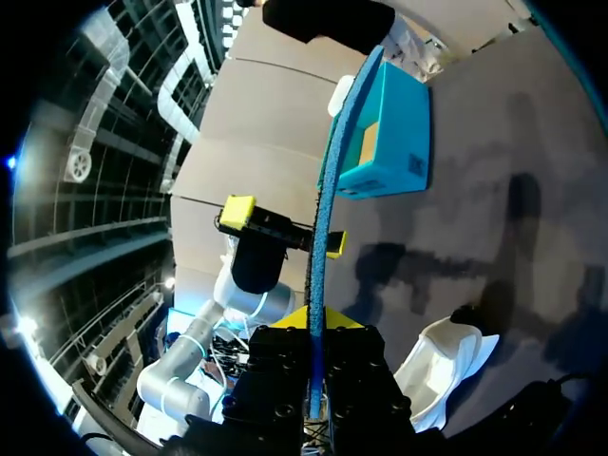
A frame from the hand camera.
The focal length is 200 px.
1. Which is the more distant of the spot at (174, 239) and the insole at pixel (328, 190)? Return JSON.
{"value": "spot at (174, 239)"}
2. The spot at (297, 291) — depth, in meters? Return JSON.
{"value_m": 2.040}
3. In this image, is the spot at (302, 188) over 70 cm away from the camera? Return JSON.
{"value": true}
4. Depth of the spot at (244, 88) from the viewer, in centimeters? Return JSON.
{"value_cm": 137.6}
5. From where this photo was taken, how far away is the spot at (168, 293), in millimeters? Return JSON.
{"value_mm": 5275}
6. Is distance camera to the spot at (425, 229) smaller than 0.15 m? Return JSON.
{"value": false}
